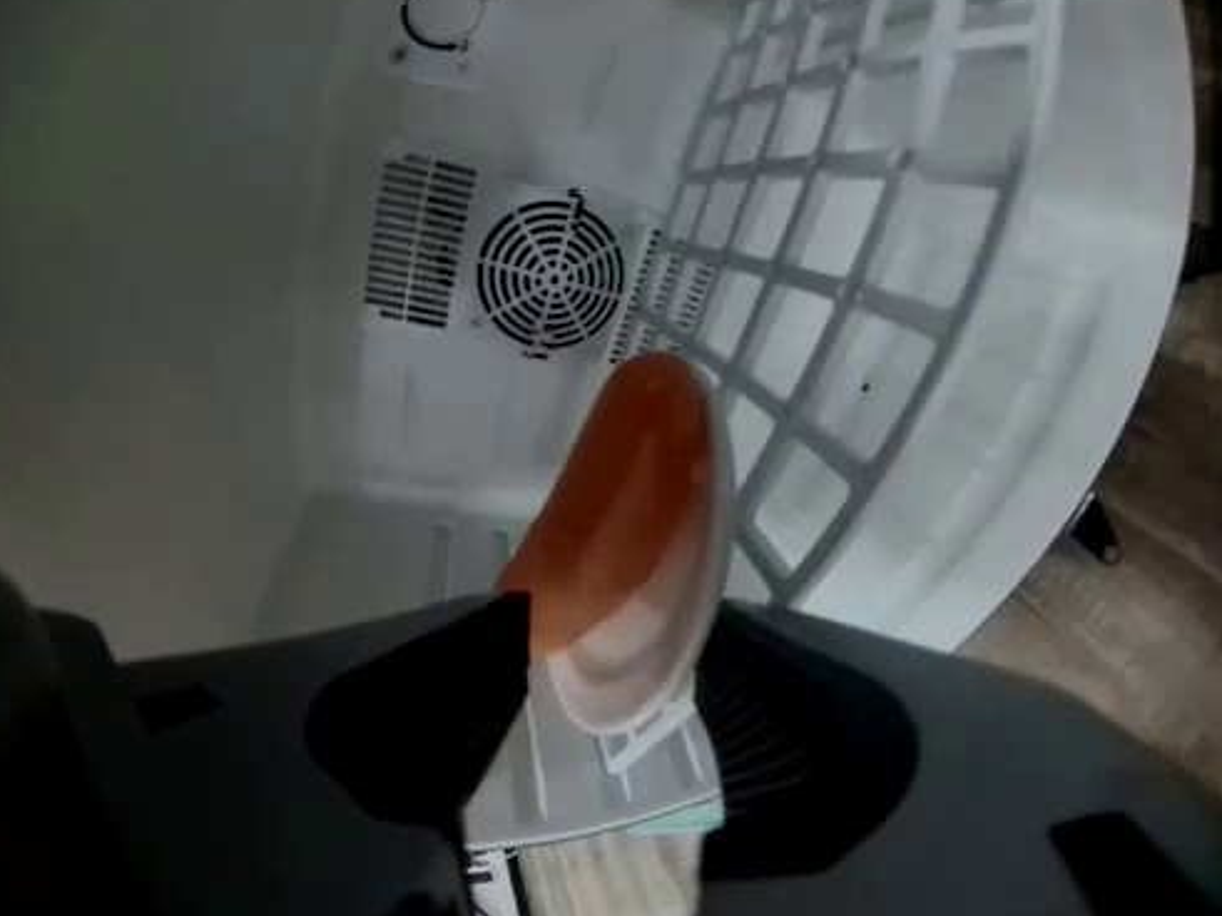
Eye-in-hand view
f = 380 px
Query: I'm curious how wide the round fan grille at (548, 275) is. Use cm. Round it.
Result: 8
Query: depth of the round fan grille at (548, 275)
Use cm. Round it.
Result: 19
